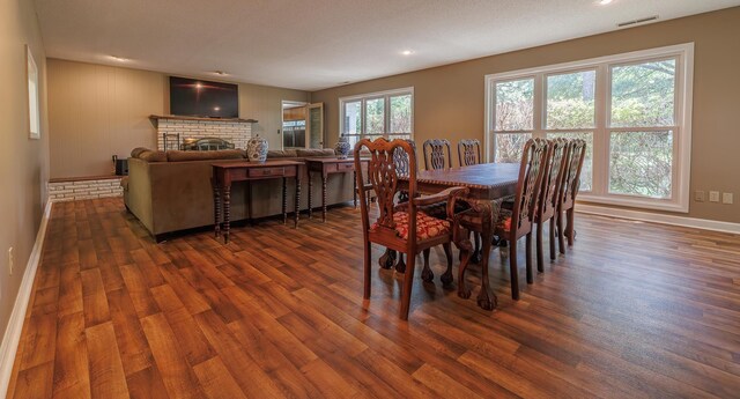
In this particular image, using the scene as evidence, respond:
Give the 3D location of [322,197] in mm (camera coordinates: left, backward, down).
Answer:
(623, -4789, -30)

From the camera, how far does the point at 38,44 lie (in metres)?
4.45

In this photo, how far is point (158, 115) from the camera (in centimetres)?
717

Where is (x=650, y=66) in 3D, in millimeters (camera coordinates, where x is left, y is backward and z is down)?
(-3328, -4379, -1578)

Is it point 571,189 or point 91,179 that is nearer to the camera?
point 571,189

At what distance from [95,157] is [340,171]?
4947 mm

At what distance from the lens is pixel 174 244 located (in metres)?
3.47

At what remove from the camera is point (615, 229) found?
4004mm

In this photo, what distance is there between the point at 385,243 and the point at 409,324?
18.1 inches

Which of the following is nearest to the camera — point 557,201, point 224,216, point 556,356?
point 556,356

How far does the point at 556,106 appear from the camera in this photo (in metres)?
5.17

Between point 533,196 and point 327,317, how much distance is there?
5.01ft

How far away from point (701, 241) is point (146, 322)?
4675 millimetres

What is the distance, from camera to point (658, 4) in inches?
146

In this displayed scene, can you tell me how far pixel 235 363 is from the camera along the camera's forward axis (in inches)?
63.1

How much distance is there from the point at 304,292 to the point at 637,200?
172 inches

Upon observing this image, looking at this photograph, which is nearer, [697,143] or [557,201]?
[557,201]

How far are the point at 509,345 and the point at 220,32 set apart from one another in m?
4.75

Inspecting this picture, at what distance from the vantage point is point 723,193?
13.1ft

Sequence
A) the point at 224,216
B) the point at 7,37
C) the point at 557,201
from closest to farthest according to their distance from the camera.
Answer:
1. the point at 7,37
2. the point at 557,201
3. the point at 224,216

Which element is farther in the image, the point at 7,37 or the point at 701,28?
the point at 701,28

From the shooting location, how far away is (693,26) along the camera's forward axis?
4023mm

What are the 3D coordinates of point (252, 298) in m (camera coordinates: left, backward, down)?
(0.72, -2.27, 0.61)
